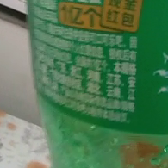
Q1. Check which of the green label seen at (155, 36) and the spot at pixel (30, 74) is farther from the camera. Format: JSON
A1. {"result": "spot at pixel (30, 74)"}

Q2. Is the spot at pixel (11, 158) less than 100 cm from the camera? Format: JSON
A2. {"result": true}

Q3. Distance of the spot at pixel (36, 5) from the lens, in cm? Format: JSON
A3. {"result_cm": 6.8}

Q4. depth from camera for the spot at pixel (140, 54)
Use cm. Format: JSON
A4. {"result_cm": 6.0}

Q5. Can you tell if the spot at pixel (87, 76) is more than 9 cm away from the camera? Format: JSON
A5. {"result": false}

Q6. Tell me how far into the scene the spot at pixel (78, 43) sits, measured from the camera. Use cm. Format: JSON
A6. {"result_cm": 6.4}

Q7. What's the depth to the spot at pixel (134, 89), in cm? Format: JSON
A7. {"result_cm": 6.4}

Q8. Could you work out the distance between the spot at pixel (78, 43) and the green label seen at (155, 36), in cm? Format: JSON
A8. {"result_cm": 1.5}

